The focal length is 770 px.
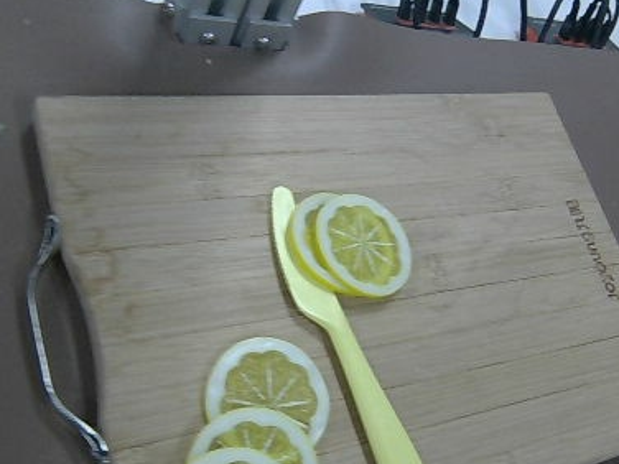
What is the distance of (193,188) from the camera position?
1.282 ft

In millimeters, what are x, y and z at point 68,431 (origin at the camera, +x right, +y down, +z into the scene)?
(-103, 86, 333)

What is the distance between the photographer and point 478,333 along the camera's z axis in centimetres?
40.9

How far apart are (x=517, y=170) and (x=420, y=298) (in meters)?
0.126

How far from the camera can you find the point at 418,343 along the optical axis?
0.393 m

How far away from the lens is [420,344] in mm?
393

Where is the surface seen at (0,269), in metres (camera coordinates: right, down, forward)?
(-0.138, 0.017, 0.356)

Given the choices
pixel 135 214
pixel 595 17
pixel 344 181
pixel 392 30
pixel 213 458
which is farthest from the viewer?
pixel 595 17

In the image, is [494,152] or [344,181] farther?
[494,152]

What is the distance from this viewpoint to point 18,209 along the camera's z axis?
372 mm

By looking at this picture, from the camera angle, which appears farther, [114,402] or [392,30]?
[392,30]

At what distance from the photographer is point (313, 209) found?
40.0cm

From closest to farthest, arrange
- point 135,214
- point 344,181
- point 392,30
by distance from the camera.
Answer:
point 135,214, point 344,181, point 392,30

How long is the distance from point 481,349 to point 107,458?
197 mm

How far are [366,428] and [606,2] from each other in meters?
0.493

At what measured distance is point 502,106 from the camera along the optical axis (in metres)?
0.500

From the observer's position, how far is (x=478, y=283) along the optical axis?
0.425m

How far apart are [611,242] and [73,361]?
12.95 inches

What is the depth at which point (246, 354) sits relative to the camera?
355 millimetres

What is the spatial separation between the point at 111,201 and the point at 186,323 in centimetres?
7.0

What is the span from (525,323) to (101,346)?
22.8 centimetres

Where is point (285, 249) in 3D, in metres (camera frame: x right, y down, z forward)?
(-0.012, 0.009, 0.387)

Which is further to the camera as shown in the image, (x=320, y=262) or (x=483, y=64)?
(x=483, y=64)
